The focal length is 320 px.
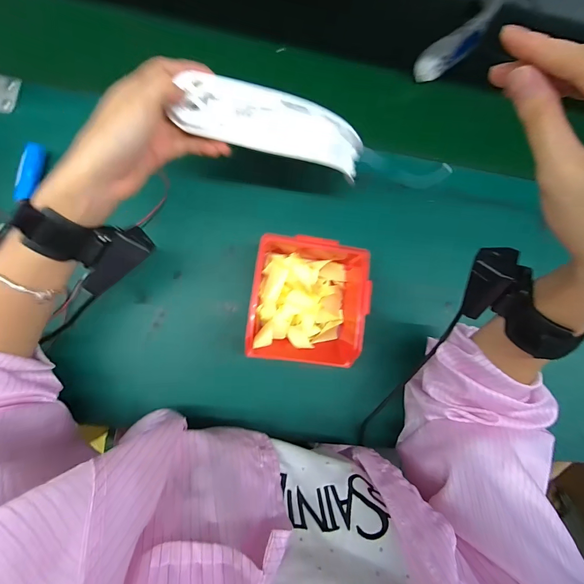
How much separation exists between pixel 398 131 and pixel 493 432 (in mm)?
402

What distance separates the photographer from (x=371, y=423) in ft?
1.334

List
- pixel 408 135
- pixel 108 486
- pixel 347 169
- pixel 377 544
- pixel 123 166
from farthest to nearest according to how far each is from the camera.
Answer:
1. pixel 408 135
2. pixel 347 169
3. pixel 123 166
4. pixel 377 544
5. pixel 108 486

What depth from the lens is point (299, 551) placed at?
217 millimetres

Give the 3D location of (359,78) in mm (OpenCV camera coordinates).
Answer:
(102, -322, 477)

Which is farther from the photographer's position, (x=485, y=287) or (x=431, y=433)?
(x=431, y=433)

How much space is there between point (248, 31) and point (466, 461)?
4.569 feet

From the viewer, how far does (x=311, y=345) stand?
14.90 inches

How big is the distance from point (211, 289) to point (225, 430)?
0.167 metres

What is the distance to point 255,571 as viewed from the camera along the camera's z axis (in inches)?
6.60

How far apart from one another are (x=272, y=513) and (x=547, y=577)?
0.188 metres

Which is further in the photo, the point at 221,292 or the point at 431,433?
the point at 221,292

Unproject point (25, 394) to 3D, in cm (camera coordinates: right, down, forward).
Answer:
(-22.6, 8.7, 26.8)

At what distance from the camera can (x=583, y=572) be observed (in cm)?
23.3

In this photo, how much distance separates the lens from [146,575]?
0.159m

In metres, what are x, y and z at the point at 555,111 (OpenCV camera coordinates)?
(0.142, -0.097, 0.170)

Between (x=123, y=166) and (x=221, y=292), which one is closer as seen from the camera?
(x=123, y=166)

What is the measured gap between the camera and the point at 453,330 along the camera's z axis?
1.099 feet

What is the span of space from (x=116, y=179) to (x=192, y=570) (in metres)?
0.271

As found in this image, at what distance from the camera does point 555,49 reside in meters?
0.159

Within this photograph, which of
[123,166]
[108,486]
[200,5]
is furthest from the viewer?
[200,5]

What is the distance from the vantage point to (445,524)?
0.739 ft

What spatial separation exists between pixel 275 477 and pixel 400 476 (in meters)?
0.108
